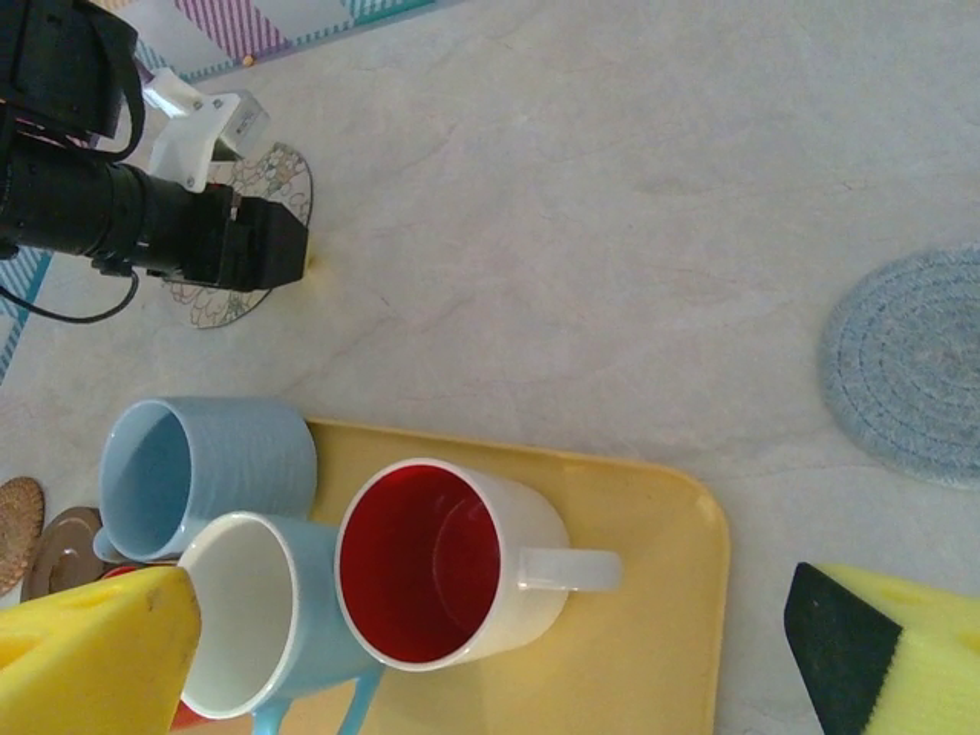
Question: How far to go forward till I'm level with the woven coaster at x=904, y=369?
Answer: The approach depth from the fingertips to the woven coaster at x=904, y=369 is about 16.1 cm.

Question: Sideways distance, fingertips to the woven coaster at x=904, y=369?
Answer: In the left-right direction, the woven coaster at x=904, y=369 is displaced from the claw by 17.7 cm to the right.

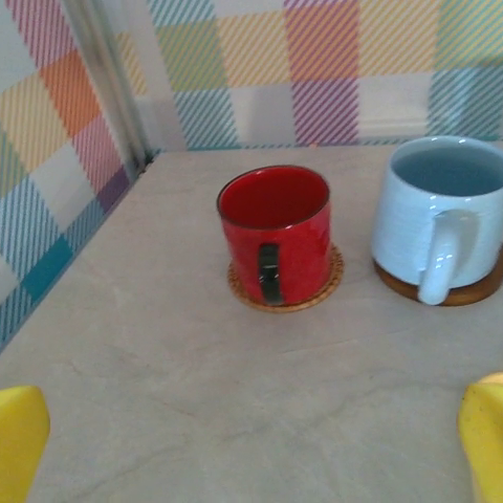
Question: How far to go forward till I'm level with the red cup at x=276, y=233?
Answer: The approach depth from the fingertips to the red cup at x=276, y=233 is about 19.5 cm.

Question: Sideways distance, fingertips to the red cup at x=276, y=233?
Answer: In the left-right direction, the red cup at x=276, y=233 is displaced from the claw by 1.9 cm to the right.

